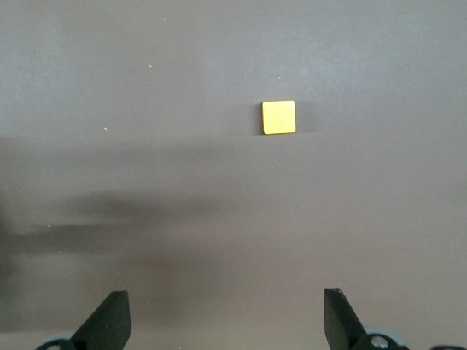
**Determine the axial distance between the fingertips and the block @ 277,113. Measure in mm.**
about 372 mm

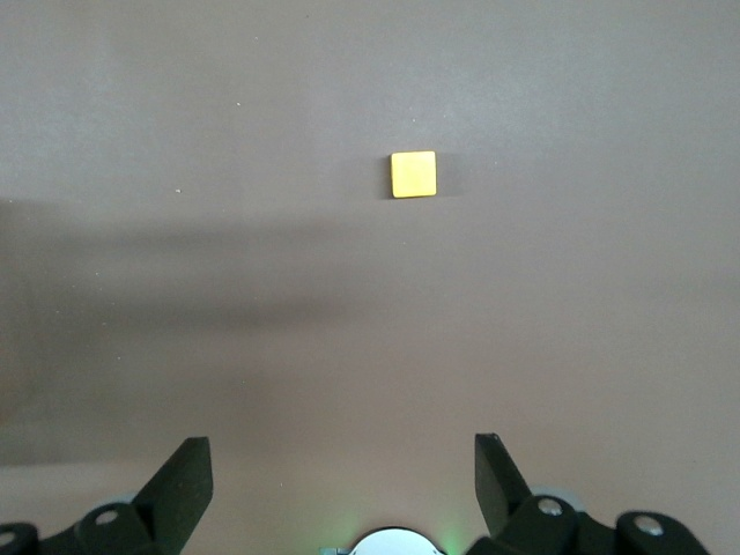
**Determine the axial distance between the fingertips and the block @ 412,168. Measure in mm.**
about 374 mm

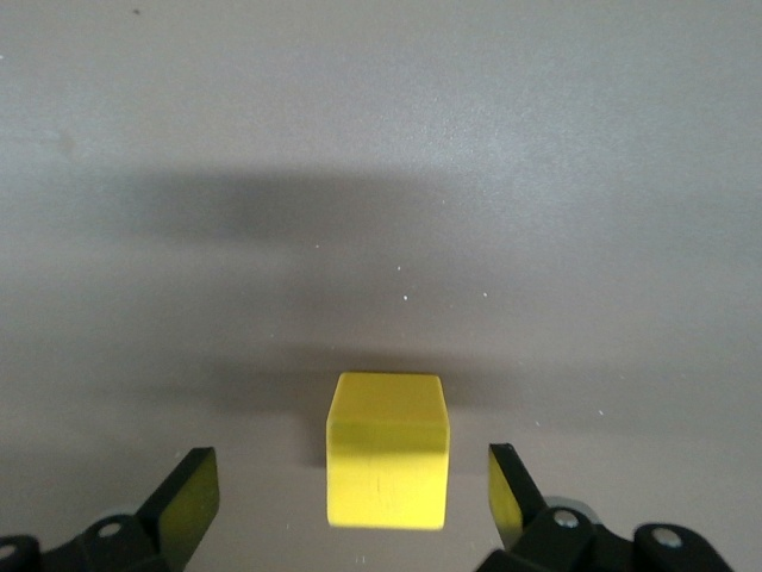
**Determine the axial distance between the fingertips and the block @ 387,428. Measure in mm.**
about 25 mm

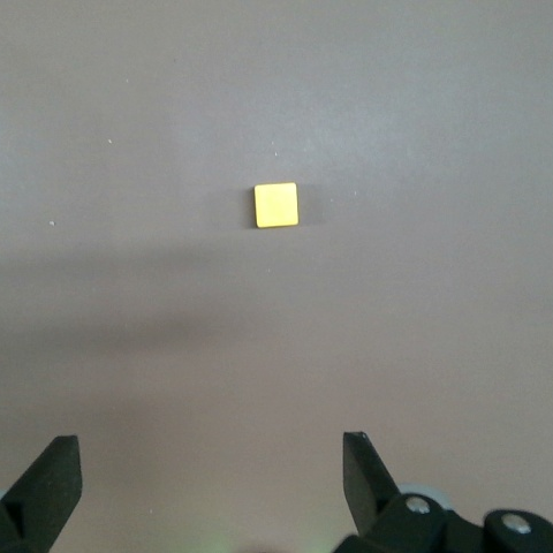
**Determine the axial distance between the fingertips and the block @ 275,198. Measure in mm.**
about 395 mm

